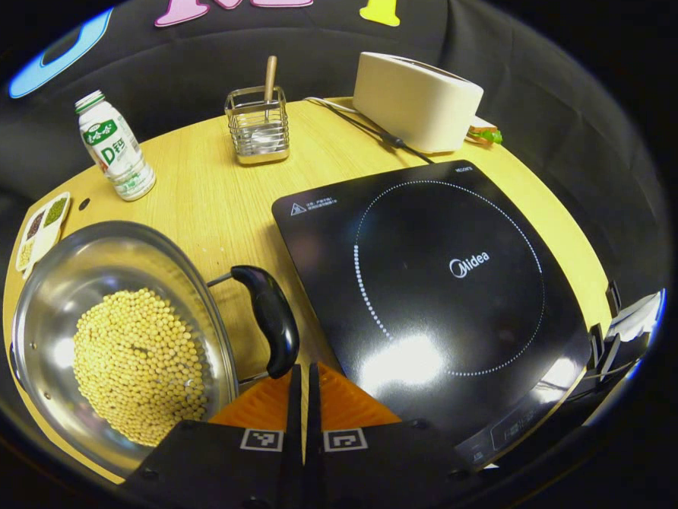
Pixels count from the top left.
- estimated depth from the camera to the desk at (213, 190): 27 cm
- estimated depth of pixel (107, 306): 16 cm
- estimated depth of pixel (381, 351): 14 cm
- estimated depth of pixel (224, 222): 24 cm
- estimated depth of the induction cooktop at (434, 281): 17 cm
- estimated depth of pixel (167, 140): 34 cm
